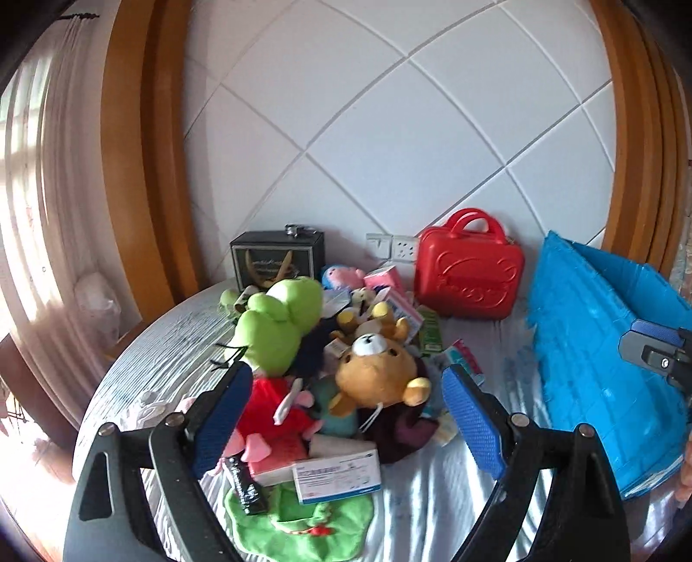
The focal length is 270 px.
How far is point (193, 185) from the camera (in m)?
0.784
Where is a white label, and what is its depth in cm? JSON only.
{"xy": [342, 477], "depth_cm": 29.9}
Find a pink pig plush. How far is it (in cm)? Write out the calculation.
Position in the image: (337, 276)
Edges: (322, 276), (363, 279)
Span in the image = √((363 − 322)² + (279 − 276)²) = 41 px
Actual span ≈ 10.5 cm
Depth = focal length × actual span / span in the image = 270 × 10.5 / 41 = 69.1 cm
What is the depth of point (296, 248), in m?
0.715
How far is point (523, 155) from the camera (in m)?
0.565
